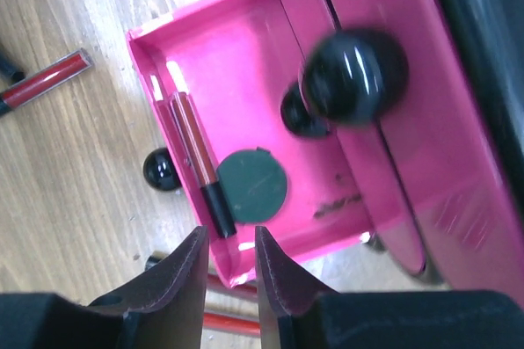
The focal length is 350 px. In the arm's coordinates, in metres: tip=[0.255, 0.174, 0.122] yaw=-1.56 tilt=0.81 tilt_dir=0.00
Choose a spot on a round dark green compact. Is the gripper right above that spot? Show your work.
Round dark green compact: pixel (253, 178)
Going straight down, the gripper lands at: (235, 209)
Offset right in the picture: about 0.012 m
Offset up in the picture: about 0.022 m
Picture right, in the arm's axes = (cos(yaw), sin(yaw)) = (cos(-1.56), sin(-1.56)) = (0.011, -1.000)
Picture up, in the arm's axes = (-sin(yaw), cos(yaw)) = (1.000, 0.011)
Move = offset right * picture right + offset up * picture up = 0.012 * (0.011, -1.000) + 0.022 * (1.000, 0.011) = (0.022, -0.012) m
Goal = tip + move = (0.255, 0.174) + (0.022, -0.012) = (0.277, 0.162) m
Distance to move = sqrt(0.022^2 + (-0.012)^2) = 0.025 m
Lined up (within 0.02 m)? 0.025 >= 0.02, so no
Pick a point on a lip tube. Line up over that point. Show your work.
Lip tube: pixel (77, 61)
Going straight down, the gripper lands at: (235, 209)
Offset right in the picture: about -0.109 m
Offset up in the picture: about 0.105 m
Picture right, in the arm's axes = (cos(yaw), sin(yaw)) = (cos(-1.56), sin(-1.56)) = (0.011, -1.000)
Picture up, in the arm's axes = (-sin(yaw), cos(yaw)) = (1.000, 0.011)
Move = offset right * picture right + offset up * picture up = -0.109 * (0.011, -1.000) + 0.105 * (1.000, 0.011) = (0.104, 0.110) m
Goal = tip + move = (0.255, 0.174) + (0.104, 0.110) = (0.359, 0.284) m
Distance to move = sqrt(0.104^2 + 0.110^2) = 0.151 m
Lined up already (within 0.02 m)? 0.151 >= 0.02, so no
